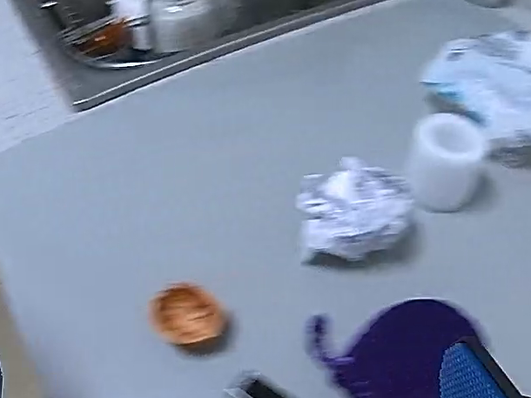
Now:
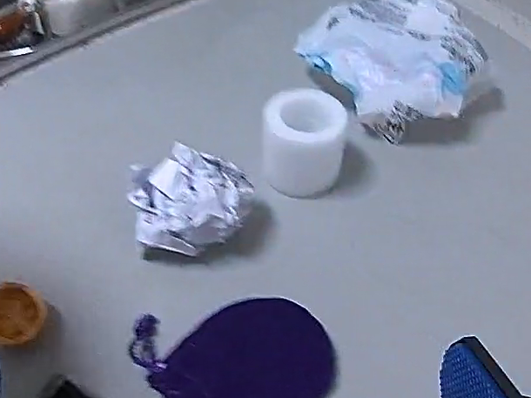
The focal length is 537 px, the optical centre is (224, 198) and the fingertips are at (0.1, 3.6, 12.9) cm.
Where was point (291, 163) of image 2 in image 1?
[437, 180]
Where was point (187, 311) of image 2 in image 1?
[356, 311]
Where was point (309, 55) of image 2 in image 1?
[436, 84]
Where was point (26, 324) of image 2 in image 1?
[200, 324]
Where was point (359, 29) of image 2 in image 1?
[479, 62]
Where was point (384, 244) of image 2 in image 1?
[514, 254]
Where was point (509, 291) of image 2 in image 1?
out of view
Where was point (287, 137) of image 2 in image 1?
[439, 155]
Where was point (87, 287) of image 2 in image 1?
[257, 289]
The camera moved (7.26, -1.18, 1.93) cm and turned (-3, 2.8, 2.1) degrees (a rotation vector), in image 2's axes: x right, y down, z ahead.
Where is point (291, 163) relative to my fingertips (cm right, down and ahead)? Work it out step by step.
In image 1: (437, 180)
Lens distortion: too large to triangulate
Depth ~ 26.7 cm
Right of the camera = (x - centre x) * depth / focal length = (291 - 224) * 26.7 / 537 = 3.3 cm
Down from the camera = (y - centre y) * depth / focal length = (163 - 198) * 26.7 / 537 = -1.7 cm
Offset = (right, down, depth) - fingertips = (3.3, -1.7, 26.7) - (0.1, 3.6, 12.9) = (3.2, -5.3, 13.8) cm
Would closing now pinch that exact spot? no
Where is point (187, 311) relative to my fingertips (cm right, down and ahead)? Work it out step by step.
In image 1: (356, 311)
Lens distortion: small
Without the rotation = (356, 311) rotated by (3, -2.8, -2.1) degrees = (331, 277)
Shift in x = 331 - 187 = 144 px
Pixels from centre = 331 - 224 = 107 px
Depth = (focal length * move right - pixels from centre * move ahead) / shift = (537 * 7.26 - 107 * 1.93) / 144 = (3898.62 - 206.51) / 144 = 3692.11 / 144 = 25.6 cm
Right of the camera = (x - centre x) * depth / focal length = (187 - 224) * 25.6 / 537 = -1.8 cm
Down from the camera = (y - centre y) * depth / focal length = (311 - 198) * 25.6 / 537 = 5.4 cm
Offset = (right, down, depth) - fingertips = (-1.8, 5.4, 25.6) - (0.1, 3.6, 12.9) = (-1.9, 1.8, 12.7) cm
Would closing now pinch that exact spot? no
